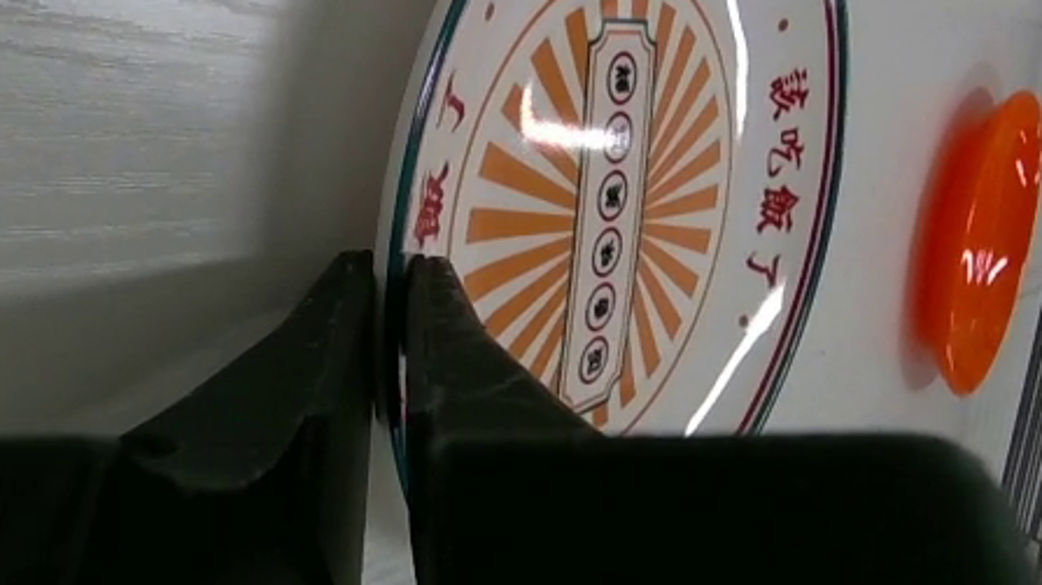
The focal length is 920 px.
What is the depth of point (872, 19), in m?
0.31
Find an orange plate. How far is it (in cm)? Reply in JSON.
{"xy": [1010, 161], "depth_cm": 45.4}
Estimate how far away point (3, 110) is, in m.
0.10
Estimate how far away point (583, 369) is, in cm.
19.7
